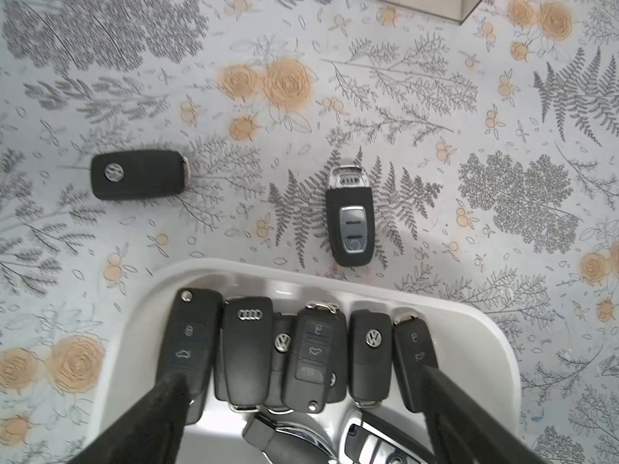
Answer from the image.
> please estimate depth for the black three-button flip car key located at 315,353
0.193 meters
> Is the black-and-silver Audi fob located at 351,216 less than 0.13 meters out from the lens?
nope
> I need to know: is the black Volkswagen fob located at 137,174 over 0.3 meters from the camera?
nope
> What distance is there between the black three-button flip car key located at 315,353 and the black Volkswagen fob located at 137,174?
0.181 meters
> Which of these two is further from the camera: the point at 10,330, the point at 375,65?
the point at 375,65
> distance camera the point at 95,285
0.192 meters
> From this vantage point, how far off is the point at 380,246?
0.232 meters
